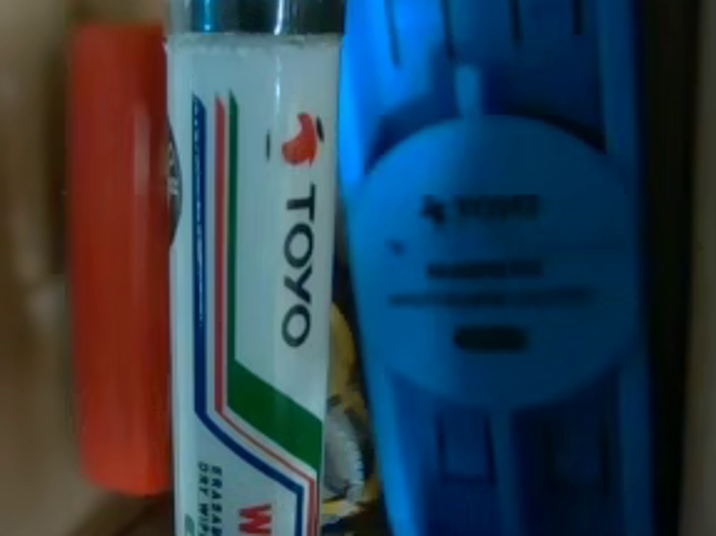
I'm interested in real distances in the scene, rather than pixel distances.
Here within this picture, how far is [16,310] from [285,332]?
0.12m

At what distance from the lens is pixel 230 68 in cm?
6.9

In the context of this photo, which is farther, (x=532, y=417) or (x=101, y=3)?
(x=101, y=3)

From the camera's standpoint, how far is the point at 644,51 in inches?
5.52

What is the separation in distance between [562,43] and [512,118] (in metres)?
0.01

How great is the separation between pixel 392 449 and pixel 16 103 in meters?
0.11

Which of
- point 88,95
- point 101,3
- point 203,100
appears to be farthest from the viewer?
point 101,3

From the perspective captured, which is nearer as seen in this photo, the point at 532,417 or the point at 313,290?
the point at 313,290

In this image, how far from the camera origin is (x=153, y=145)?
0.534 ft

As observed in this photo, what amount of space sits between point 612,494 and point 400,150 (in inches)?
2.97

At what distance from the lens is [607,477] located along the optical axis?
0.514ft

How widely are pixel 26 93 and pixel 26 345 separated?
57 mm

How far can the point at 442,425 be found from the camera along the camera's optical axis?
0.16 meters

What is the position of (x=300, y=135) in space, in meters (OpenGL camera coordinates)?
(-0.005, 0.011, -0.071)

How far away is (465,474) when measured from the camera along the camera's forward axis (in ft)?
0.54

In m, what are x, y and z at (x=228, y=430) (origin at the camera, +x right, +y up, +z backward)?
(-0.012, -0.015, -0.075)

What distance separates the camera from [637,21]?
138 millimetres

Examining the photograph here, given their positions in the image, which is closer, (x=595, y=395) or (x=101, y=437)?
(x=595, y=395)

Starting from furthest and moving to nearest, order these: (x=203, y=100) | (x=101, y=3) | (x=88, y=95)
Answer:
(x=101, y=3)
(x=88, y=95)
(x=203, y=100)

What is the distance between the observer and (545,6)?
5.56 inches

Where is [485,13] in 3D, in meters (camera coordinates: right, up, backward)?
(0.020, 0.043, -0.145)

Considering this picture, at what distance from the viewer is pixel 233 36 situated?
6.8 centimetres
